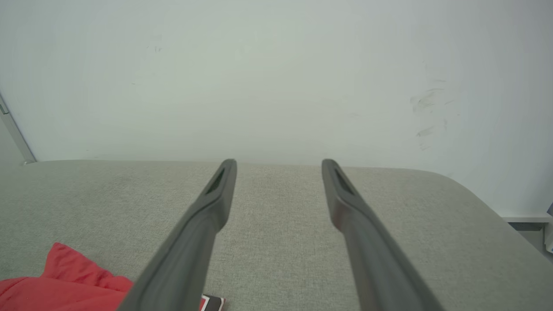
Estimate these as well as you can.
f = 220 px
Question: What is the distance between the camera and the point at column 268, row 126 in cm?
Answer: 65.0 cm

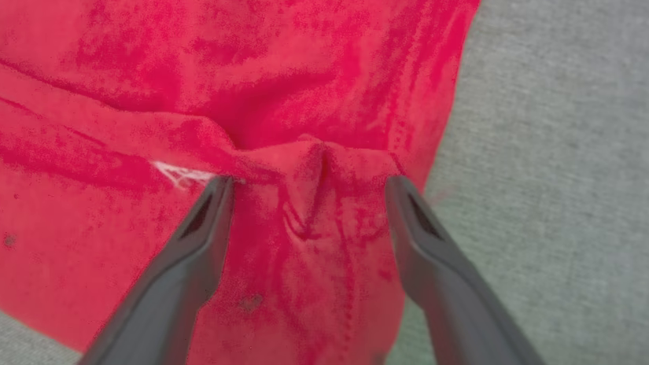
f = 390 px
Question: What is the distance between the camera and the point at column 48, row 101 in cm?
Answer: 11.5 cm

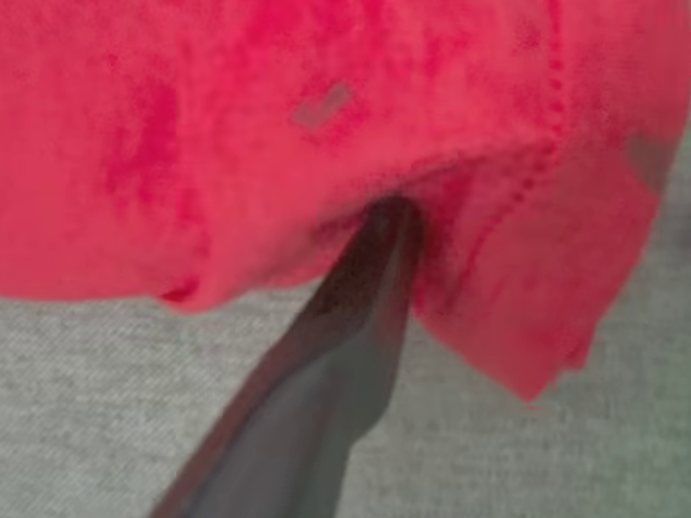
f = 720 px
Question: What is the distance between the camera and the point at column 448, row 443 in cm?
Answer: 11.0 cm

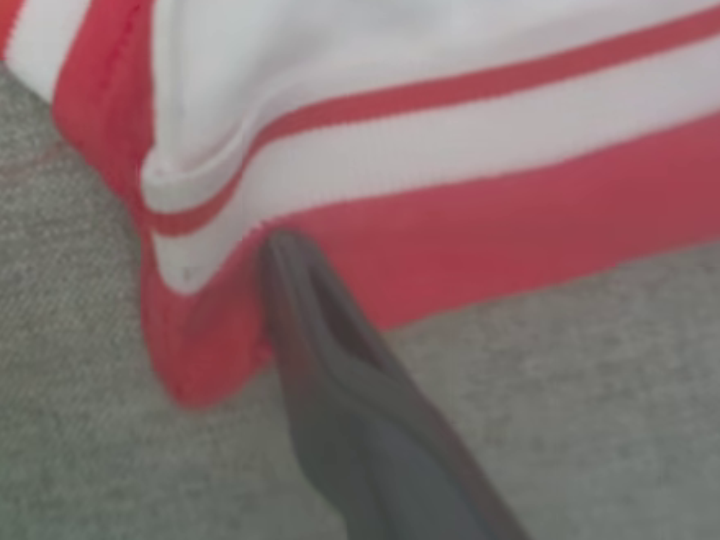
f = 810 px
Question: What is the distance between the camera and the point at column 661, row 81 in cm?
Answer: 11.5 cm

